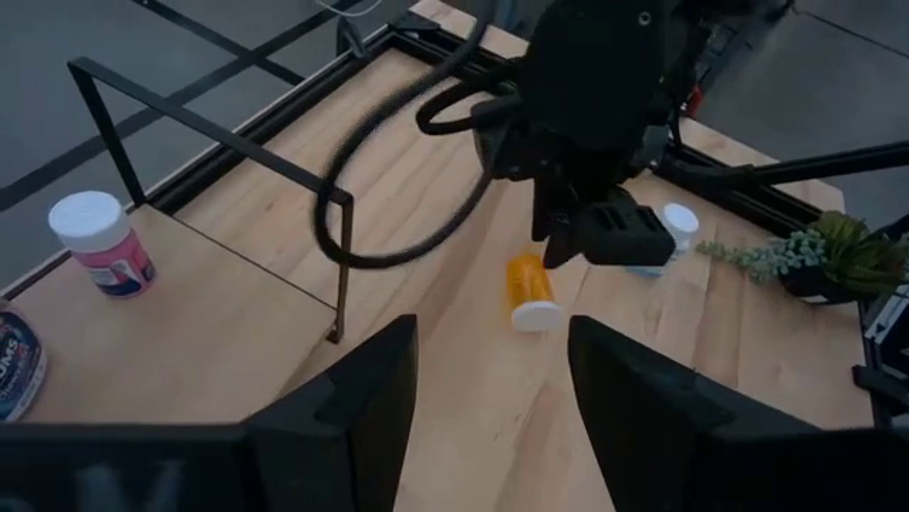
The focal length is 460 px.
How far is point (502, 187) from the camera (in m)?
0.567
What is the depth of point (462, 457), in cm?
37.3
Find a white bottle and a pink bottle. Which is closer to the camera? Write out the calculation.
White bottle: pixel (679, 219), depth ≈ 47.2 cm
Pink bottle: pixel (87, 219), depth ≈ 28.6 cm
Depths: 28.6 < 47.2
Answer: pink bottle
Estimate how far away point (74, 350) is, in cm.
31.2
